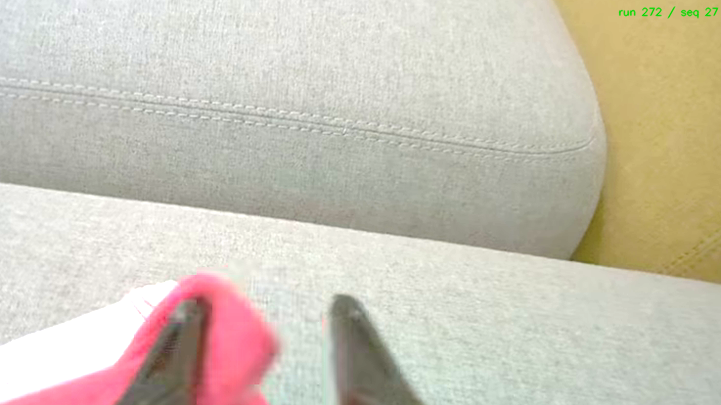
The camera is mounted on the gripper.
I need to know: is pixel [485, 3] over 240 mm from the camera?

Yes

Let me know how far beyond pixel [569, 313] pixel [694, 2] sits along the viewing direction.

Approximately 167 mm

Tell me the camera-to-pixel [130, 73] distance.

Approximately 271 mm

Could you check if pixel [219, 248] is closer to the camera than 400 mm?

Yes

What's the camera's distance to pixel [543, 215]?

Approximately 352 mm

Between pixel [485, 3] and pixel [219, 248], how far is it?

Approximately 305 mm

